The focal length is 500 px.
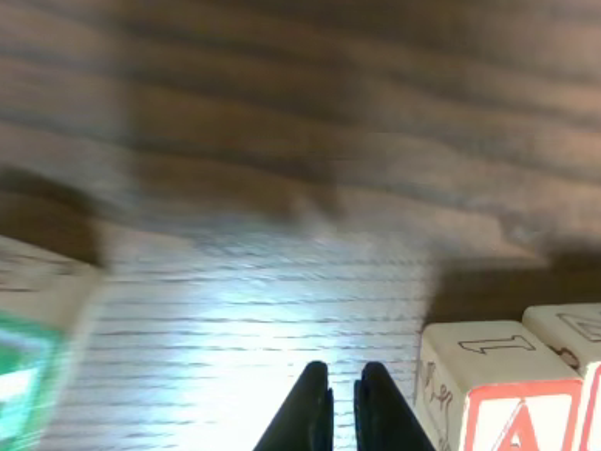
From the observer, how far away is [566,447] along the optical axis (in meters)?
0.115

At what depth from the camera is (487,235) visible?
0.131 m

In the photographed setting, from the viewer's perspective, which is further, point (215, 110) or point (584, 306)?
point (584, 306)

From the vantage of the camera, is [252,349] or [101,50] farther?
[252,349]

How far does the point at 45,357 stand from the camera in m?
0.094

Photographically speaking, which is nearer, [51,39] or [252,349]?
[51,39]

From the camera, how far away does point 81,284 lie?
0.111 metres

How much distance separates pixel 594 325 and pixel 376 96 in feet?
0.273

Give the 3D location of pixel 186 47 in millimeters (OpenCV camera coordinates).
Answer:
(-24, -39, 110)

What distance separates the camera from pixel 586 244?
135 mm

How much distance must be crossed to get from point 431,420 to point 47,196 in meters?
0.107

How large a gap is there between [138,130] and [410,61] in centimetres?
6.4

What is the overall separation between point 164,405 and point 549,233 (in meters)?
0.112

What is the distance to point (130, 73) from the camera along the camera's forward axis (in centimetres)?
11.0

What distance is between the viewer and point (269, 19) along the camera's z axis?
11.0cm

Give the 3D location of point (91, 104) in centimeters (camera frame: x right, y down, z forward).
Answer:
(-4.5, -2.6, 11.1)

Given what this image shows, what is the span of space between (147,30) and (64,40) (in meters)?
0.017

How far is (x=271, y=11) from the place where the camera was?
0.110 meters

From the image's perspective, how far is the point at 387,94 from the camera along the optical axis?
0.385ft

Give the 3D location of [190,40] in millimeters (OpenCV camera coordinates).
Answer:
(-23, -40, 110)

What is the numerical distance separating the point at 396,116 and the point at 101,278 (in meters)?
0.079
